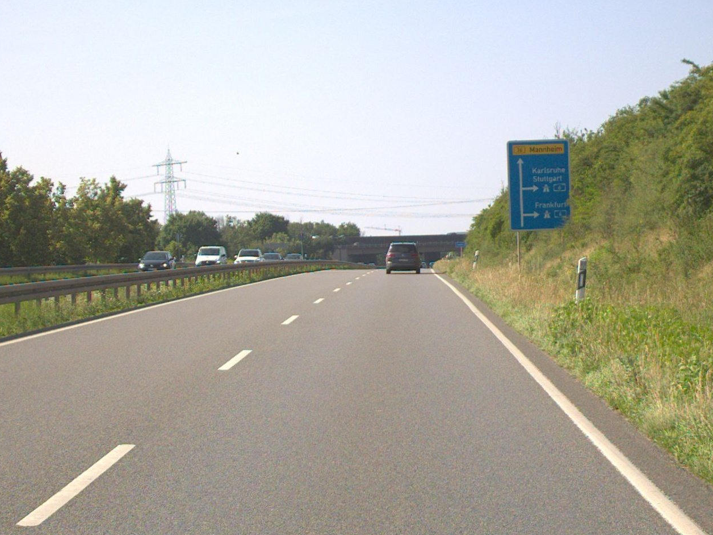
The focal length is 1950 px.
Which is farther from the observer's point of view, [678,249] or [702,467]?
[678,249]

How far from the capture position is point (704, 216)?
44082 millimetres

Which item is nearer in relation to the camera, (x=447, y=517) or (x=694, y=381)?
(x=447, y=517)

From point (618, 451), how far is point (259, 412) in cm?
401

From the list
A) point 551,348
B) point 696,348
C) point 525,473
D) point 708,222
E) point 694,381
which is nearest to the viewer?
point 525,473

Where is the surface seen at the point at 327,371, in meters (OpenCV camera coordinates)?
(-0.33, 1.16, 21.86)

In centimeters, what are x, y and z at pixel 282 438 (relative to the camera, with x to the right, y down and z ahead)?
(-55, 128, 1472)

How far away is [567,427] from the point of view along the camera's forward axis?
15.8m

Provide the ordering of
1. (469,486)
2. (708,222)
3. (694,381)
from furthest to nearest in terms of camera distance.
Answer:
(708,222) → (694,381) → (469,486)

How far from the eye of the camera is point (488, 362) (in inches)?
929

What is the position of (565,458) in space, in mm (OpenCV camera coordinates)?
(1459, 1328, 13578)

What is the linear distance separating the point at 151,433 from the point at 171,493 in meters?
3.42

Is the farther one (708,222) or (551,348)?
(708,222)

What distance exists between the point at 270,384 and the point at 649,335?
4566mm

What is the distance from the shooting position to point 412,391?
19.1 m

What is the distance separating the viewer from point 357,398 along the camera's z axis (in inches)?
721

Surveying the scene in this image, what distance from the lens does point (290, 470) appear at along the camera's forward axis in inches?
495

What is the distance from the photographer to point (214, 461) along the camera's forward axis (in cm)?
1318

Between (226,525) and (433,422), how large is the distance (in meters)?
5.83

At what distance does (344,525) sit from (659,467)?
3.39 meters

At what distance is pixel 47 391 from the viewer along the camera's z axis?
62.3 feet

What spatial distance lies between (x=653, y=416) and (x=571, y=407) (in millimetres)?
1595

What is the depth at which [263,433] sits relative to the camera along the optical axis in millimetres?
15107
